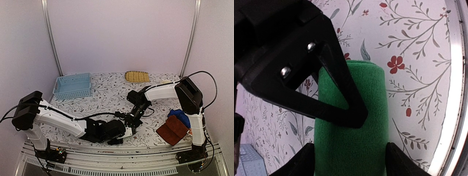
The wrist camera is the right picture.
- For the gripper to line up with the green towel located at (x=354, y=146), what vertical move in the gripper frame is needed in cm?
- Up 0.9 centimetres.
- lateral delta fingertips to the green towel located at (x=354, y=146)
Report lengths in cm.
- Right 0.3 centimetres.
